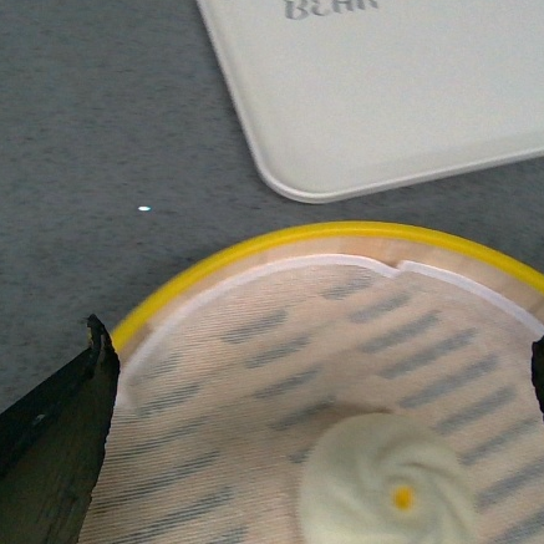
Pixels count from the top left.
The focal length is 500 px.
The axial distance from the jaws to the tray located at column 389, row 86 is 0.279 m.
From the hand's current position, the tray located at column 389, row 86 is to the right.
